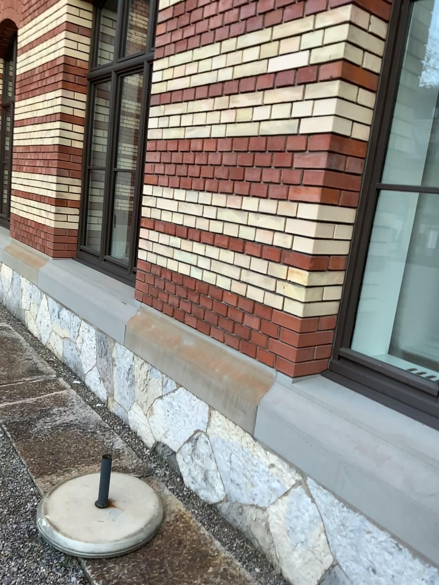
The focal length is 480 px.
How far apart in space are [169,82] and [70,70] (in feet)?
6.83

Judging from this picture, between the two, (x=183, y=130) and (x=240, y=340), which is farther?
(x=183, y=130)

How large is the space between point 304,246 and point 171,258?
1.06 meters

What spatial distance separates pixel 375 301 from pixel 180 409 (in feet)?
4.04

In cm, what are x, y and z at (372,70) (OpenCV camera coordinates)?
(65, -91, 204)

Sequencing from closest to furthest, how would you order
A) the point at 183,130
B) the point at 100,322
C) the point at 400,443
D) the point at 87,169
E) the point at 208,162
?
the point at 400,443
the point at 208,162
the point at 183,130
the point at 100,322
the point at 87,169

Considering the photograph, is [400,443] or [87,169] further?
[87,169]

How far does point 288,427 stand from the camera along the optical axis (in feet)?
6.79

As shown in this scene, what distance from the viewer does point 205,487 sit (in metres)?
2.57

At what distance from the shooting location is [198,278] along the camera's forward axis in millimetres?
2732

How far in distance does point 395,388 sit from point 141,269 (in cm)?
184

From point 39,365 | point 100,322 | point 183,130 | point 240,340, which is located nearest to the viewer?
point 240,340

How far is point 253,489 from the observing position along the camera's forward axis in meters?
2.25

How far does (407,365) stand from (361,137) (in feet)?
3.21

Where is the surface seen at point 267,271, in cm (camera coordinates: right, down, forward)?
(23, -7, 229)

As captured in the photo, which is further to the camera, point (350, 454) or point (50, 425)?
point (50, 425)

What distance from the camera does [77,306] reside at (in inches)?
156

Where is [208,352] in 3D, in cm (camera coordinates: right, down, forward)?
(-6, 35, 260)

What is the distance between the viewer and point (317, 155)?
2059 mm

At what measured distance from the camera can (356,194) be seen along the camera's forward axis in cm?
207

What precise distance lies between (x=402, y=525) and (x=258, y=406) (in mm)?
782

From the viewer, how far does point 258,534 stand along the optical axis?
2.25 meters

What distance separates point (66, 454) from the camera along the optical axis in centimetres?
279
